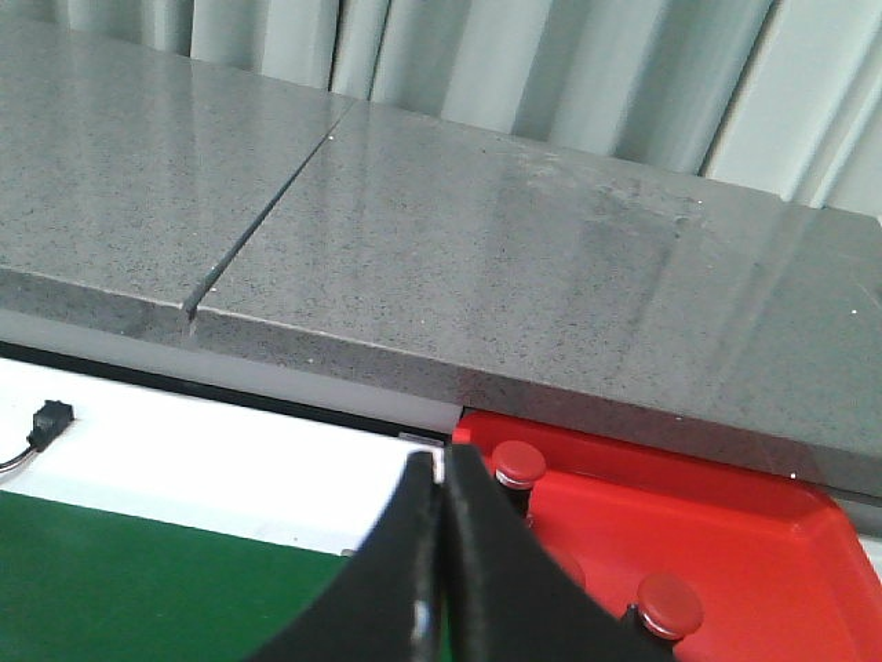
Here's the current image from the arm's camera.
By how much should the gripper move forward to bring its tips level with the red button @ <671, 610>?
8.3 inches
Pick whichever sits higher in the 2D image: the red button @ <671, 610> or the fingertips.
the fingertips
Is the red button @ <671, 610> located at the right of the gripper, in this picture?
yes
